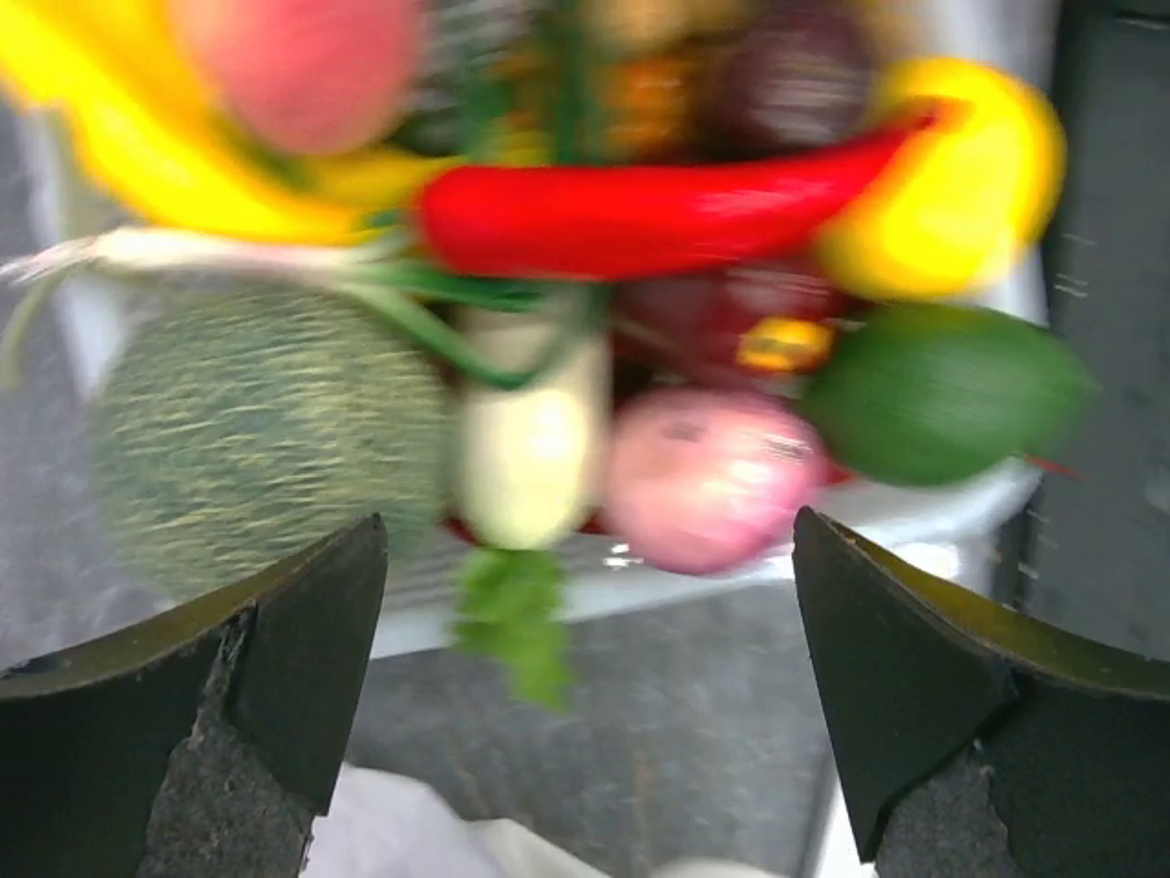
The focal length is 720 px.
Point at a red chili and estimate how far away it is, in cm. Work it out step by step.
Position in the image: (545, 224)
Edge pixels: (423, 237), (871, 184)
Span in the image = √((871 − 423)² + (237 − 184)²) = 451 px
Actual span ≈ 12.5 cm
Distance = focal length × actual span ÷ span in the image = 720 × 12.5 ÷ 451 = 20.0 cm
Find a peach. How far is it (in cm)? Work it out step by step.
Position in the image: (315, 74)
Edge pixels: (205, 77), (410, 77)
Span in the image = 410 − 205 = 205 px
Actual span ≈ 6.3 cm
Distance = focal length × actual span ÷ span in the image = 720 × 6.3 ÷ 205 = 22.1 cm
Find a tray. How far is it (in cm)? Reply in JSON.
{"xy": [916, 522], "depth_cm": 27.3}
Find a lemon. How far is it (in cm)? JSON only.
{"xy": [969, 192], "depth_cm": 21.9}
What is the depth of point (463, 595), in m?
0.263
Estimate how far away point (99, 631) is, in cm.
39.7
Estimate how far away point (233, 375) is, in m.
0.207
